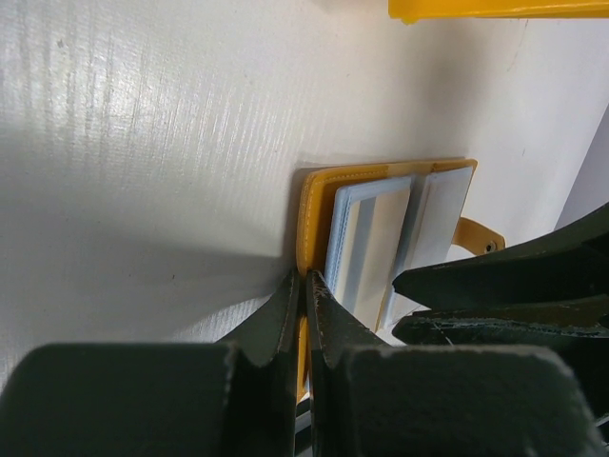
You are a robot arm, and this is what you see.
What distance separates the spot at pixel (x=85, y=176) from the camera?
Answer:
8.2 cm
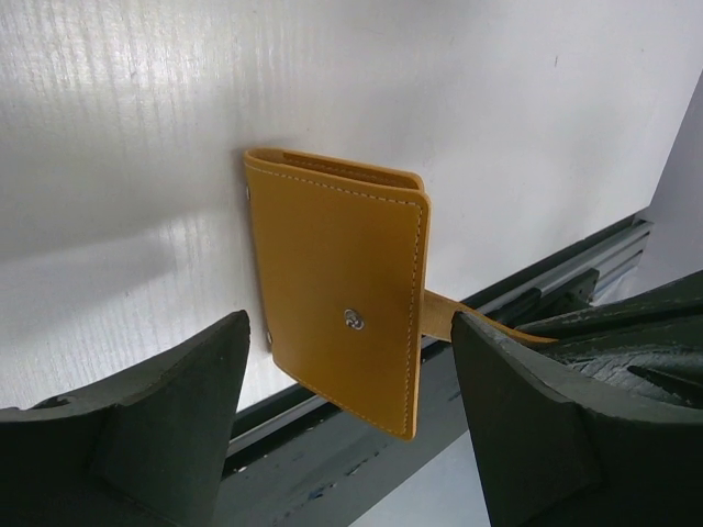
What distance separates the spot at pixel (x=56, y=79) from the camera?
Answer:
11.9 cm
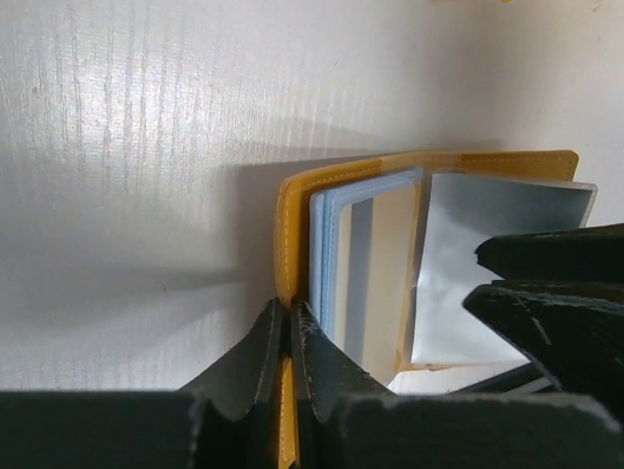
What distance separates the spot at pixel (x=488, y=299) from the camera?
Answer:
16.2 cm
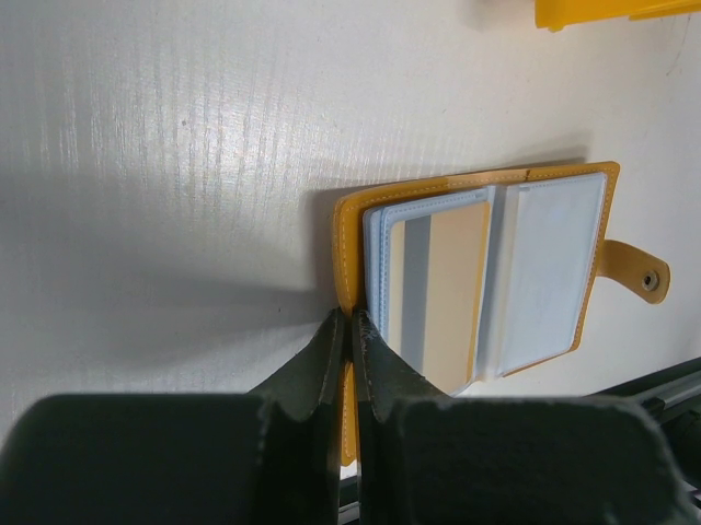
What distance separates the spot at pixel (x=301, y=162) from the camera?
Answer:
12.7 cm
